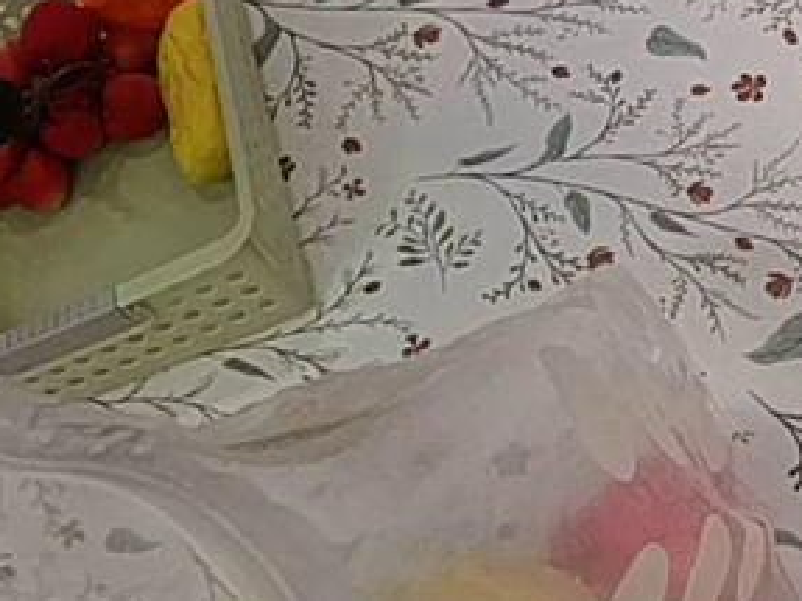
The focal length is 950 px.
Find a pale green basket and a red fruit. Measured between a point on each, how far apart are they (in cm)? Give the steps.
Pale green basket: pixel (23, 286), depth ≈ 52.1 cm
Red fruit: pixel (62, 34), depth ≈ 49.1 cm
Offset in the image plane ≈ 13.9 cm
Depth offset = 52.1 - 49.1 = 3.0 cm
Total distance = √(offset in the image plane² + depth offset²) = √(13.9² + 3.0²) = 14.2 cm
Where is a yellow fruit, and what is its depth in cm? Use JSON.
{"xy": [185, 54], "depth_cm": 49.2}
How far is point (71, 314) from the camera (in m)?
0.387
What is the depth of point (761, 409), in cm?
33.4
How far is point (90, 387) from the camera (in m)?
0.453
